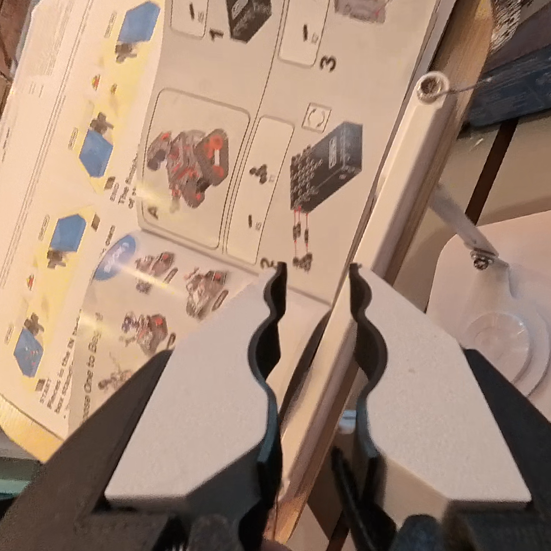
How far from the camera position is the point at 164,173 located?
23.6 centimetres

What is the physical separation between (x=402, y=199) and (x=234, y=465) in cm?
13.9

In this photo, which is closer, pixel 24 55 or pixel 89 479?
pixel 89 479

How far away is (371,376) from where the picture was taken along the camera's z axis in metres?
0.099

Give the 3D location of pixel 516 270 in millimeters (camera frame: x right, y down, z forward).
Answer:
(191, -1, 293)

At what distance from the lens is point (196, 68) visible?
0.221m

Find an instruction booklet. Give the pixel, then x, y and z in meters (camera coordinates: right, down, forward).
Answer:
[256, 146], at (-0.007, -0.062, 0.210)

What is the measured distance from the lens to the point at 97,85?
27.3 centimetres

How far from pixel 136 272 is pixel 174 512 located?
166mm

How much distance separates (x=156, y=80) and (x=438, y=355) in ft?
0.715

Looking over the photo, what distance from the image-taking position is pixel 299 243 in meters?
0.193

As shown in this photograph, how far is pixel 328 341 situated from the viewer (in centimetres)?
17.3

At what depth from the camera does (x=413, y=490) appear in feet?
0.196

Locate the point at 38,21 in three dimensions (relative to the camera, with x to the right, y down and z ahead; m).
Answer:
(-0.181, -0.195, 0.359)

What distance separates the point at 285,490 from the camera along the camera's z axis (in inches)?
6.85

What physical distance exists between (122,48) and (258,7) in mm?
110
